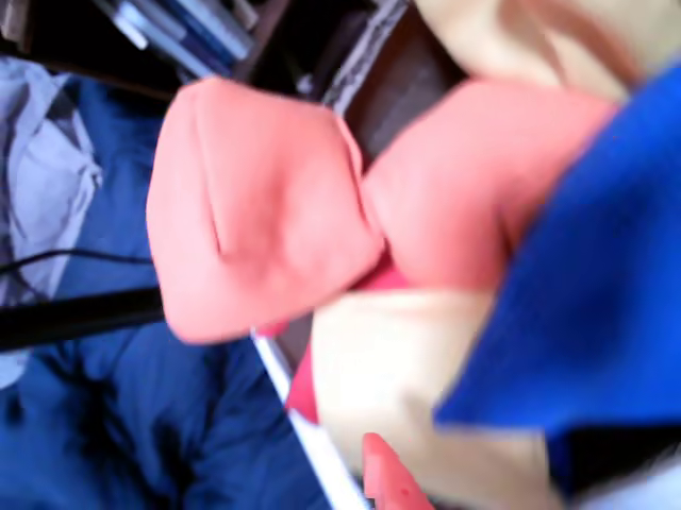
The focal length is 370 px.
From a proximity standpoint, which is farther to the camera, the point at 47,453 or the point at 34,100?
the point at 34,100

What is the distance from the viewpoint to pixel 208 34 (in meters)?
0.526

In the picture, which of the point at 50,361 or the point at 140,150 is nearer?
the point at 50,361

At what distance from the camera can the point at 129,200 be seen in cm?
55.6

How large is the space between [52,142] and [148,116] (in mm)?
167

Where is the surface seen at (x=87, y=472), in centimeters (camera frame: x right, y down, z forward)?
(-26.7, 22.7, 39.0)

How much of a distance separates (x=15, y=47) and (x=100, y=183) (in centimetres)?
20.6

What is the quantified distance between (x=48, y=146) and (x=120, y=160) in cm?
16.6

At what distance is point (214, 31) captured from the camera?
1.721 ft

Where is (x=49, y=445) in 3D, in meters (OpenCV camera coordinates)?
(-0.315, 0.203, 0.398)

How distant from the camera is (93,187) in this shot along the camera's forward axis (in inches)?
23.93

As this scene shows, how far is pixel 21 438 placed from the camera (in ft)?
1.312

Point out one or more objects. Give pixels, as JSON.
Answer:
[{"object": "bag", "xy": [255, 214]}]

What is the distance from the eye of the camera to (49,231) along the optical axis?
653 millimetres

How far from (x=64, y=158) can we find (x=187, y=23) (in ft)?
1.041

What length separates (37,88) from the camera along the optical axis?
62.6 cm

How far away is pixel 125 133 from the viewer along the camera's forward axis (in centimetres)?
59.1

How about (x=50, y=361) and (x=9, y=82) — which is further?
(x=9, y=82)
